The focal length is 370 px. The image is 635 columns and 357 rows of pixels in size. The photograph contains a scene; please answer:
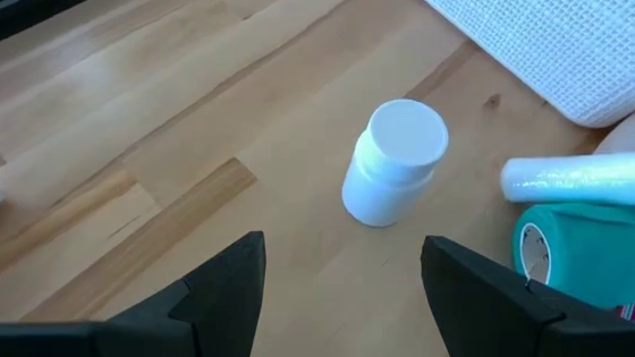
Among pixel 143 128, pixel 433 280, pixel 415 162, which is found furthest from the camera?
pixel 143 128

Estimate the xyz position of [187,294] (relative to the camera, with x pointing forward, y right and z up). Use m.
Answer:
(0.068, -0.024, -0.022)

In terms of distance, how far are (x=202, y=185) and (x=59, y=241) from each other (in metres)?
0.082

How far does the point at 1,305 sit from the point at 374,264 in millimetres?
195

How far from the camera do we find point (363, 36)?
285 mm

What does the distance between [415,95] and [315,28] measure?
0.094 meters

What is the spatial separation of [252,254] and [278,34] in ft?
0.756

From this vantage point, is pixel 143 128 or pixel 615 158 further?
pixel 143 128

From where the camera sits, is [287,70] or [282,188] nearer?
[282,188]

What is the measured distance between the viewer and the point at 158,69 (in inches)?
10.11

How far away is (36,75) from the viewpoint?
0.809ft

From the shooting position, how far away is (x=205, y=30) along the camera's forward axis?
0.277 m

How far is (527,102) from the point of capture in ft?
0.874

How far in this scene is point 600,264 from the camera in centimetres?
17.1

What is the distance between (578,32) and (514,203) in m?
0.107

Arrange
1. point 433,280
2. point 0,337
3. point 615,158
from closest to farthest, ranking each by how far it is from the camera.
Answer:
1. point 0,337
2. point 433,280
3. point 615,158

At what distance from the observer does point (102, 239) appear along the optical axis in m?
0.200

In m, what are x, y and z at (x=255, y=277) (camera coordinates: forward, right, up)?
(0.092, -0.016, -0.025)

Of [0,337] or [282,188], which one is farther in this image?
[282,188]

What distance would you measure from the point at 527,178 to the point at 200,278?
0.193m

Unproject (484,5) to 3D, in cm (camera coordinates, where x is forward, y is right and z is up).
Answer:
(24.8, 11.2, 11.6)

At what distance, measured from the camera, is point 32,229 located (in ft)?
0.652

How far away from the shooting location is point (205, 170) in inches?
8.81
